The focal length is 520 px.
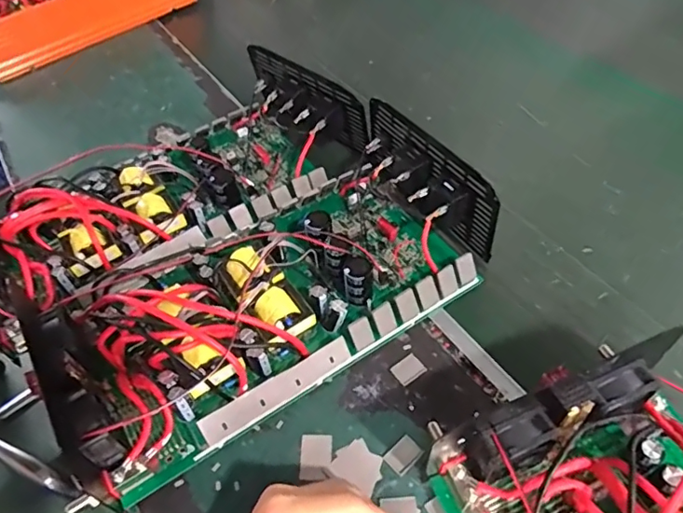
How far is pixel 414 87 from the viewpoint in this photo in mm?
745

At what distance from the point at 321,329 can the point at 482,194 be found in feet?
0.583

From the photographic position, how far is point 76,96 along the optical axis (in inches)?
28.69

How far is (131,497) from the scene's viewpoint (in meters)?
0.366

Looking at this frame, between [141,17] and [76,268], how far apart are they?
0.551 m

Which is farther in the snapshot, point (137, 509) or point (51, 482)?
point (51, 482)

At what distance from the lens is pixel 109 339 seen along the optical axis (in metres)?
0.396

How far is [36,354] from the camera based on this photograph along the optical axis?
362mm

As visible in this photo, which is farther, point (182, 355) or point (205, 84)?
point (205, 84)

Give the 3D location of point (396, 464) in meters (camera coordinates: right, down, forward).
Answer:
(0.039, 0.148, 0.371)

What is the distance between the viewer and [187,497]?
37.1cm

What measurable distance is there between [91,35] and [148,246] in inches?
20.39

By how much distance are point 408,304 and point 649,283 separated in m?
0.221

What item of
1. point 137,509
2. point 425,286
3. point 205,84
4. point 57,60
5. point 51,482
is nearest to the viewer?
point 137,509

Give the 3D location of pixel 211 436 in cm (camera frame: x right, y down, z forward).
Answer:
(-9.7, 13.3, 38.6)

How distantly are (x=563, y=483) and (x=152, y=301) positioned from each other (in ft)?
1.021

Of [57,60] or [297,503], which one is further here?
[57,60]

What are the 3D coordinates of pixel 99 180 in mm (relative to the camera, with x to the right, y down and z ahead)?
(-257, -81, 553)

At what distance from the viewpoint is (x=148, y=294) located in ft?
1.355

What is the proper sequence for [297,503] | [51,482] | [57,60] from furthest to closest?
[51,482] > [57,60] > [297,503]

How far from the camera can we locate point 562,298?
0.458 metres

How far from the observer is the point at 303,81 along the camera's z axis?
1.916 ft

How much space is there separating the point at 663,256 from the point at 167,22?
0.812 m
